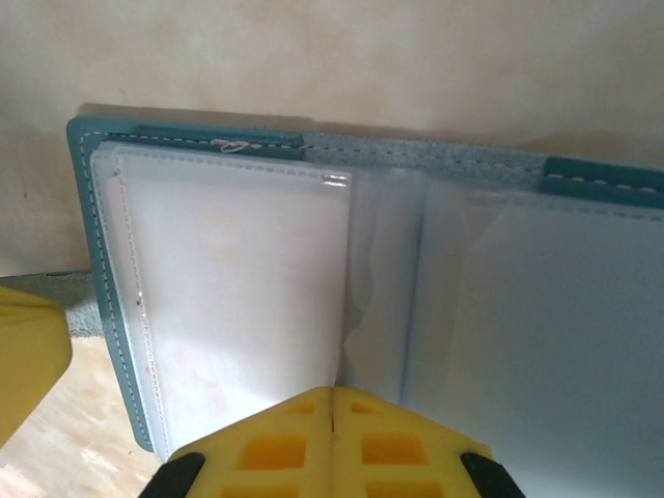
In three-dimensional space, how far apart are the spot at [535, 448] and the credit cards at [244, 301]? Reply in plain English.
Straight-line distance, the spot at [535, 448] to the credit cards at [244, 301]: 7.4 cm.
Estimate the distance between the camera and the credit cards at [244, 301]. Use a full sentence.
Relative to the camera, the credit cards at [244, 301] sit at a depth of 9.6 cm.
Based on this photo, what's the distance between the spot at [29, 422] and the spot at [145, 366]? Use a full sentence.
The distance from the spot at [29, 422] to the spot at [145, 366] is 8.4 cm.
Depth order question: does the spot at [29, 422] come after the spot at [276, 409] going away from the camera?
Yes.
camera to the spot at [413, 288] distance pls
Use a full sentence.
The z-distance from the camera to the spot at [413, 288] is 8.4 cm.
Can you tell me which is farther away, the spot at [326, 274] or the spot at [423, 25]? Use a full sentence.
Seen from the camera, of the spot at [326, 274] and the spot at [423, 25] the further one is the spot at [326, 274].
